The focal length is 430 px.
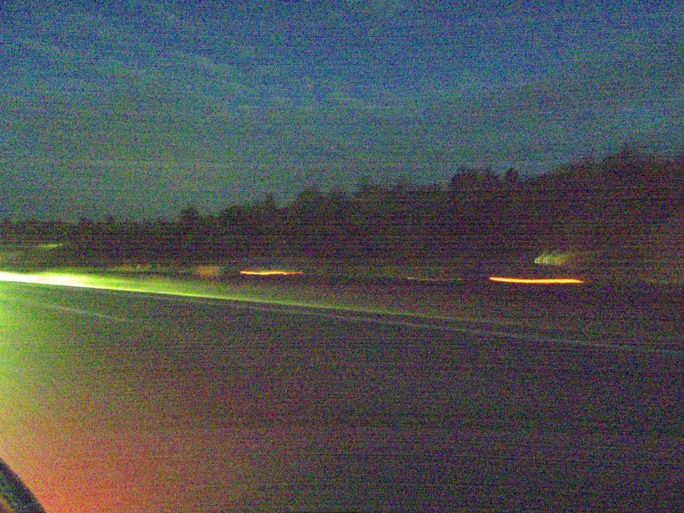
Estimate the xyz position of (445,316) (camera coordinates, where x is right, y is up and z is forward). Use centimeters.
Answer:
(244, -138, 1017)

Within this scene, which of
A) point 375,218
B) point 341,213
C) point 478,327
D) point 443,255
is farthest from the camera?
point 341,213

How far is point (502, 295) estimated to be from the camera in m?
9.42

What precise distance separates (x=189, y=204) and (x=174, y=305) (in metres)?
66.2

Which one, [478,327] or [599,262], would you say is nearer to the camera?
[478,327]

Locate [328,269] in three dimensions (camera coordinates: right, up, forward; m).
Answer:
(-0.46, -0.42, 14.48)

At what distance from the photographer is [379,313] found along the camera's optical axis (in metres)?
11.4

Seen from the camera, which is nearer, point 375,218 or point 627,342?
point 627,342

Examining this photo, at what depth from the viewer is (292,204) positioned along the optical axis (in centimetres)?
6041

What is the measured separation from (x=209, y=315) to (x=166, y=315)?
125 centimetres

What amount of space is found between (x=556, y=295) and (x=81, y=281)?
27.1 m

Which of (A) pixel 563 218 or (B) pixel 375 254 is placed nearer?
(A) pixel 563 218

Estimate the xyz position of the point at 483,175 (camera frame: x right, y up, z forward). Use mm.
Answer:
(19052, 10622, 57921)

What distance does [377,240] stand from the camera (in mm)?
42910

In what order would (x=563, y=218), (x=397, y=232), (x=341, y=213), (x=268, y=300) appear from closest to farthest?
1. (x=268, y=300)
2. (x=563, y=218)
3. (x=397, y=232)
4. (x=341, y=213)

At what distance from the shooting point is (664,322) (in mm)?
7580

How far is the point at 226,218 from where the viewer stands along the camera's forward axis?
73320 millimetres

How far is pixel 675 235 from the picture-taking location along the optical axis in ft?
94.9

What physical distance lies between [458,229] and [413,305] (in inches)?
1286

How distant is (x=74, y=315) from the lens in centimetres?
1183

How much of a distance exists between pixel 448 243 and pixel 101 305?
31910 mm

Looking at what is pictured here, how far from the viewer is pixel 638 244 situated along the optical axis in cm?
3010

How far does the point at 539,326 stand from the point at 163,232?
75.6m
